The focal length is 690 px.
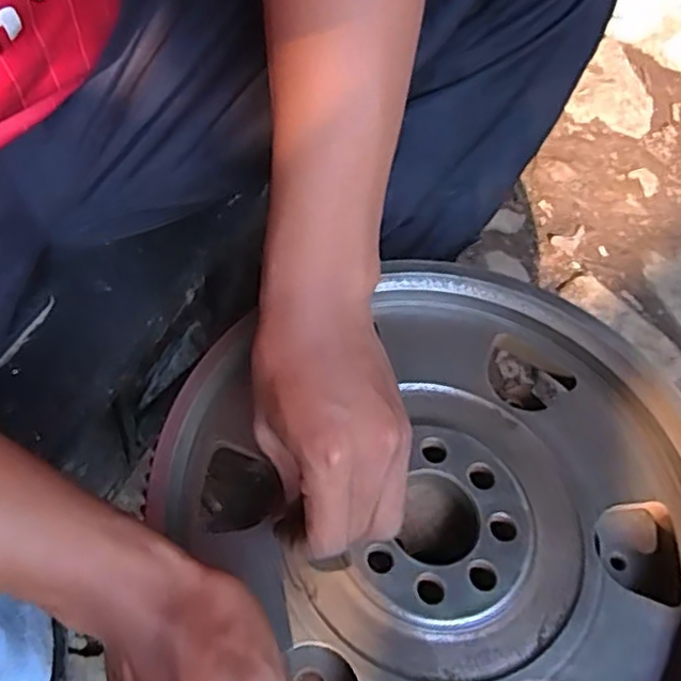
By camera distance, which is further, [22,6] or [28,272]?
[28,272]

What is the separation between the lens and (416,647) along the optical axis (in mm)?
378

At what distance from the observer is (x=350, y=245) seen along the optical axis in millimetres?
342

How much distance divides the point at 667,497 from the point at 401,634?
170 millimetres

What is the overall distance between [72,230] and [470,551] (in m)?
0.284

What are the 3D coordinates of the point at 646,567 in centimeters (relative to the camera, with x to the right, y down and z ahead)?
(17.0, 12.7, 43.4)

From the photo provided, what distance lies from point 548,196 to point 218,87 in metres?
0.591

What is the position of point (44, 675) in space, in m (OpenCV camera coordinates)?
(-0.214, 0.238, 0.486)

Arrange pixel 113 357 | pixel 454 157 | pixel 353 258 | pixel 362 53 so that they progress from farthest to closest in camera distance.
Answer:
pixel 454 157
pixel 113 357
pixel 353 258
pixel 362 53

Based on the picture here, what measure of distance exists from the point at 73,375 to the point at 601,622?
330mm

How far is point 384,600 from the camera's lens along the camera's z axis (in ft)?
1.253

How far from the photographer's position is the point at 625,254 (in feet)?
2.835

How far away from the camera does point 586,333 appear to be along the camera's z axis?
1.458ft

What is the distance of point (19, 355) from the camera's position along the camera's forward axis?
0.429 metres

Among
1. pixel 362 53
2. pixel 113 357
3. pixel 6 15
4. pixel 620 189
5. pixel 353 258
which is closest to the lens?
pixel 6 15

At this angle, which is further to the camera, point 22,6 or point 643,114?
point 643,114

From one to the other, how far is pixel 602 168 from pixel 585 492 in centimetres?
60.8

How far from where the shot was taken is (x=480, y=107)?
1.671ft

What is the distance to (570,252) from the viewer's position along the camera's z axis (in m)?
0.847

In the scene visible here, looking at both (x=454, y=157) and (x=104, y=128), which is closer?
(x=104, y=128)

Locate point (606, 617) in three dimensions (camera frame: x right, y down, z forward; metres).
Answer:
(0.134, 0.141, 0.393)

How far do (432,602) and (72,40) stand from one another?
330 mm

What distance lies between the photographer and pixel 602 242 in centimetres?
86.9
